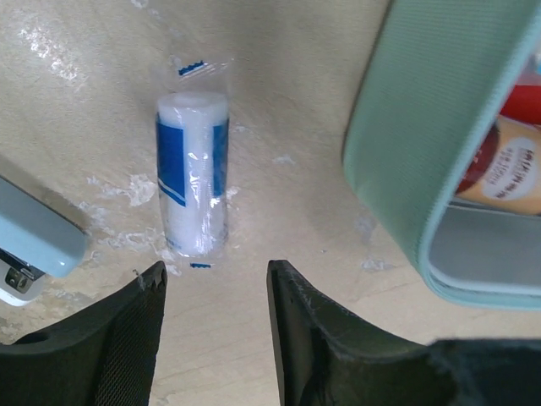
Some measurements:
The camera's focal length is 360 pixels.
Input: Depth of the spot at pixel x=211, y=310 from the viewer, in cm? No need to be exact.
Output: 26
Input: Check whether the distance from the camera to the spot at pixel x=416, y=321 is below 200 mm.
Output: no
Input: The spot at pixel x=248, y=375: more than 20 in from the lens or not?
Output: no
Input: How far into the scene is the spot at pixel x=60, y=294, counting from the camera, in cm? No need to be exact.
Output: 23
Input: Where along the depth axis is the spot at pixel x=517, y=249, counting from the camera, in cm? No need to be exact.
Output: 20
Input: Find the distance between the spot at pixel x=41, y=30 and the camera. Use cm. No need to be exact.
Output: 15
